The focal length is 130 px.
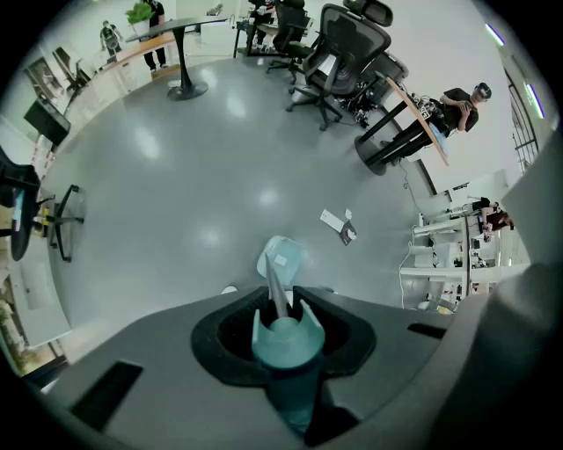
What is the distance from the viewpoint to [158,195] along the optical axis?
664 mm

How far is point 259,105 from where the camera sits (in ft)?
3.320

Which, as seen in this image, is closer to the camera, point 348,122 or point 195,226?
point 195,226

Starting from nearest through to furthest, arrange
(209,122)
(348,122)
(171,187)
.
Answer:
(171,187) → (209,122) → (348,122)

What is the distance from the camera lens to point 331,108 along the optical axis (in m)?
1.149

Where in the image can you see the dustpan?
[280, 259]

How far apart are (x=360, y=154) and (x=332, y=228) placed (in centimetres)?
102.2

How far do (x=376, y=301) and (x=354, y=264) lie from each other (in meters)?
0.505

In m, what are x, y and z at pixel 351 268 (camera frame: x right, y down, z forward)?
(0.567, 0.363, 0.977)

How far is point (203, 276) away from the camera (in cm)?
67.8

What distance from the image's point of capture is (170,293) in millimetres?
599

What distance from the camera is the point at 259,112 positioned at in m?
0.995

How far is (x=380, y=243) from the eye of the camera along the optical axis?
3.734 ft

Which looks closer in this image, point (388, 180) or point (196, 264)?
point (196, 264)

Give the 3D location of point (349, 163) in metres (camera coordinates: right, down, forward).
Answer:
(0.692, -0.613, 1.198)

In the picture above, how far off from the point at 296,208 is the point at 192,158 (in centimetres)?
81.8

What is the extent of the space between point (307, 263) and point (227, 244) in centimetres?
53.2

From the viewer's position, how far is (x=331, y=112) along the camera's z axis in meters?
1.323
